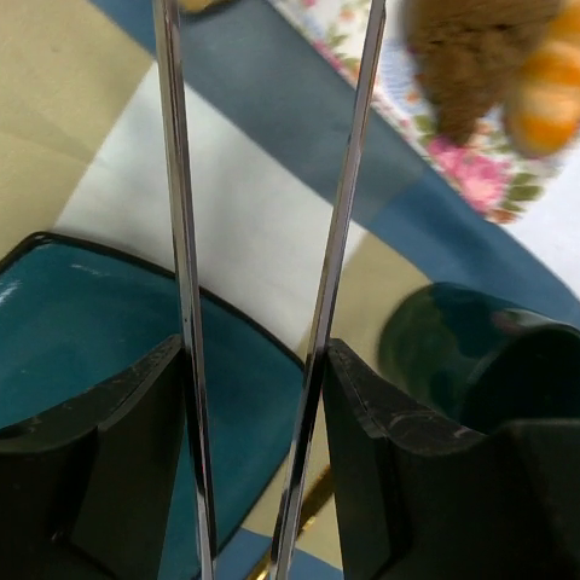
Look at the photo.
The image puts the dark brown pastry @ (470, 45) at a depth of 218 millimetres.
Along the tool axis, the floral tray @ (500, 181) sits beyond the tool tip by 155 millimetres.
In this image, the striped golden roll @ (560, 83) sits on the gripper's right.
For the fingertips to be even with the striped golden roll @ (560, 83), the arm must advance 160 millimetres.
